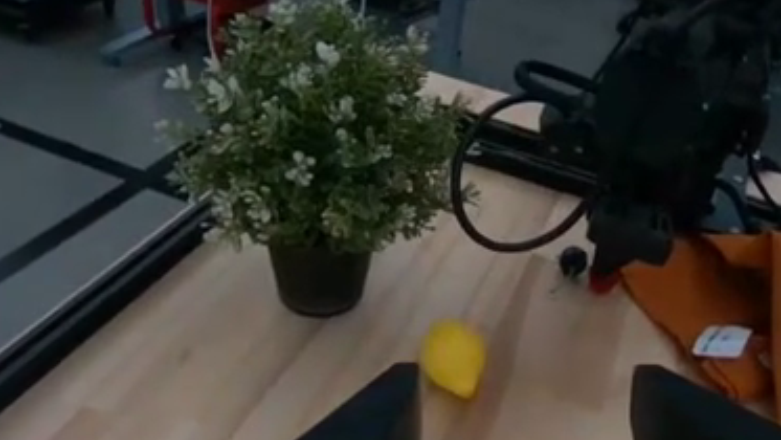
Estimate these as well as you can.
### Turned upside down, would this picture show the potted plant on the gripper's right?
Yes

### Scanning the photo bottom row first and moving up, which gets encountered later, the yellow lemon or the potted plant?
The potted plant

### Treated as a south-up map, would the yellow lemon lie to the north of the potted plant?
Yes

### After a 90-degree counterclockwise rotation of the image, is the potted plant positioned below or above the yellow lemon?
Below

